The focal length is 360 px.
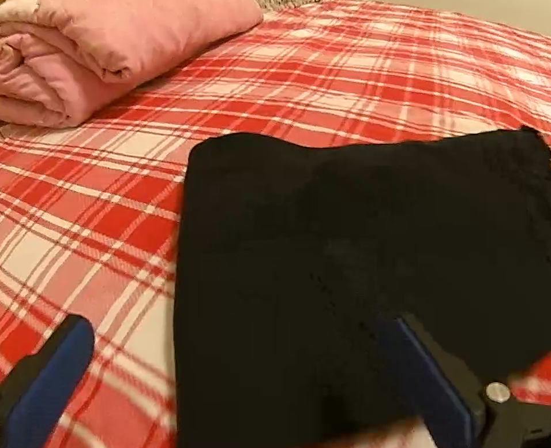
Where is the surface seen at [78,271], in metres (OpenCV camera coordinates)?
(-0.146, 0.036, 0.233)

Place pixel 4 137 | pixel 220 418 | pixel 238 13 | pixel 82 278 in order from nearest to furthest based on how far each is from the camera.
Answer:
1. pixel 220 418
2. pixel 82 278
3. pixel 4 137
4. pixel 238 13

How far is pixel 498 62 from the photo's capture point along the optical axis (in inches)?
22.45

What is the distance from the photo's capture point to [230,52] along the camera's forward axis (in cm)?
58.5

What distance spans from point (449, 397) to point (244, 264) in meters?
0.136

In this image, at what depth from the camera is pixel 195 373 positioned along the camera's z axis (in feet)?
0.499

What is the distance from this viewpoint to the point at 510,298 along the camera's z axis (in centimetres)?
16.0

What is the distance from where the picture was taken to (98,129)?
39.4 centimetres

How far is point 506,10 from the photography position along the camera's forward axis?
144.4cm

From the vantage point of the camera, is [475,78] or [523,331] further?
[475,78]

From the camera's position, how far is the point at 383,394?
0.140m

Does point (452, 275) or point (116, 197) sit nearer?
point (452, 275)

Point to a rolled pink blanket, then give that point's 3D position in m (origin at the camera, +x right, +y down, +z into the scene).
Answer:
(99, 49), at (-0.211, -0.216, 0.357)

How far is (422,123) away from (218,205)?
0.855 ft

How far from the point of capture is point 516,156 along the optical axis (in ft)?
0.749

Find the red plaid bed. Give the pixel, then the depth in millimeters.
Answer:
[64, 228], 267 millimeters

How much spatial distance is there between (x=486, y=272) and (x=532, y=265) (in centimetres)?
3.8

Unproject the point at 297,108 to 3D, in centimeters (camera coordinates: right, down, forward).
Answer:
(2.7, -13.4, 39.6)

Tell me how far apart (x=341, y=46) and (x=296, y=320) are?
58.6 cm
